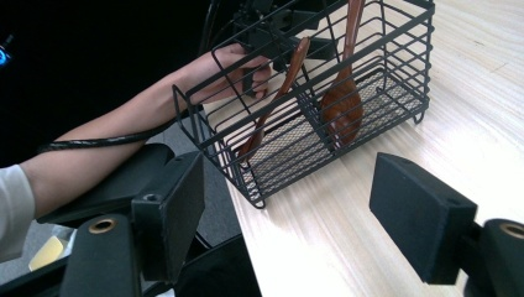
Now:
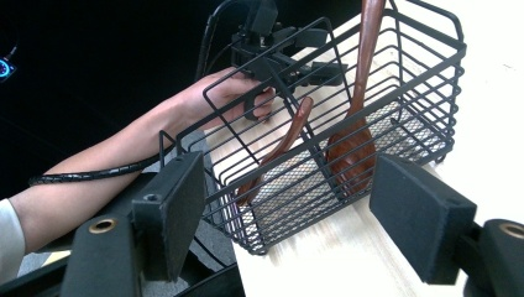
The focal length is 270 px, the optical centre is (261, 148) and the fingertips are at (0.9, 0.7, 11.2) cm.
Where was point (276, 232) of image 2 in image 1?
[273, 187]
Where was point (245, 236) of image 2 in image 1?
[246, 191]
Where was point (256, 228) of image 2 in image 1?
[255, 185]
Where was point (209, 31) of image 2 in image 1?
[212, 9]
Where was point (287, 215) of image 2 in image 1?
[282, 172]
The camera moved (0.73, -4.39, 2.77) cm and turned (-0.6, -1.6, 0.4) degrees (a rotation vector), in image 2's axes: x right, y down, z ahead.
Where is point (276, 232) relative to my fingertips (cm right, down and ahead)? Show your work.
Same point in image 1: (273, 187)
Lens distortion: small
With the camera's turn undone = (273, 187) rotated by (0.6, 1.6, -0.4) degrees = (281, 184)
Shift in y = 184 - 232 = -48 px
Pixels from centre = 184 - 148 = 36 px
Depth = (focal length · move down - pixels from centre · move ahead) / shift = (270 · (-4.39) - 36 · 2.77) / (-48) = (-1185.3 - 99.72) / (-48) = -1285.02 / (-48) = 26.8 cm
Right of the camera = (x - centre x) · depth / focal length = (276 - 261) · 26.8 / 270 = 1.5 cm
Down from the camera = (y - centre y) · depth / focal length = (232 - 148) · 26.8 / 270 = 8.3 cm
From the fingertips = (right, down, depth) - fingertips = (1.5, 8.3, 26.8) - (0.9, 0.7, 11.2) = (0.6, 7.6, 15.6) cm
Between the fingers? no
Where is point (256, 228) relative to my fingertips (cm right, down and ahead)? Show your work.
Same point in image 1: (255, 185)
Lens distortion: small
With the camera's turn undone = (255, 185) rotated by (0.6, 1.6, -0.4) degrees = (263, 182)
Shift in y = 182 - 228 = -46 px
Pixels from centre = 182 - 148 = 34 px
Depth = (focal length · move down - pixels from centre · move ahead) / shift = (270 · (-4.39) - 34 · 2.77) / (-46) = (-1185.3 - 94.18) / (-46) = -1279.48 / (-46) = 27.8 cm
Right of the camera = (x - centre x) · depth / focal length = (256 - 261) · 27.8 / 270 = -0.5 cm
Down from the camera = (y - centre y) · depth / focal length = (228 - 148) · 27.8 / 270 = 8.2 cm
From the fingertips = (right, down, depth) - fingertips = (-0.5, 8.2, 27.8) - (0.9, 0.7, 11.2) = (-1.4, 7.5, 16.6) cm
Between the fingers? no
